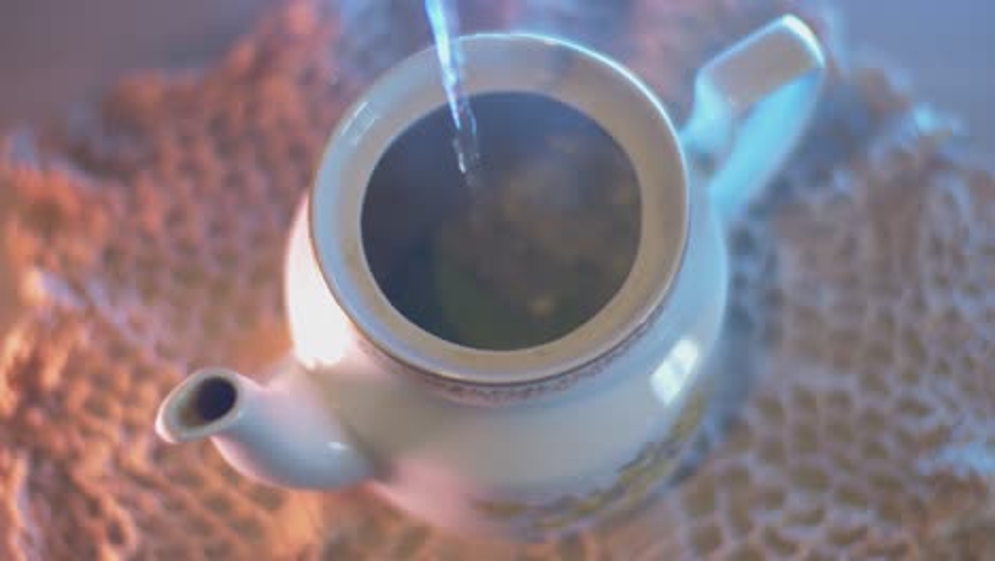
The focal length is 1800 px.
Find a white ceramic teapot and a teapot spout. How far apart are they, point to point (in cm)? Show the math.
White ceramic teapot: pixel (515, 394), depth ≈ 48.8 cm
Teapot spout: pixel (264, 428), depth ≈ 48.7 cm
Gap in the image plane ≈ 6.9 cm
Depth gap = 48.8 − 48.7 = 0.1 cm
Distance = √(gap in the image plane² + depth gap²) = √(6.9² + 0.1²) = 6.9 cm
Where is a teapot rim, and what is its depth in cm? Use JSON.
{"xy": [428, 94], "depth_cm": 51.9}
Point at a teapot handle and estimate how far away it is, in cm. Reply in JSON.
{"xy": [753, 109], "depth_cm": 55.2}
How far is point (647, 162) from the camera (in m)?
0.506
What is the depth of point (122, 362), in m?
0.626
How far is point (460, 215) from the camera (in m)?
0.566
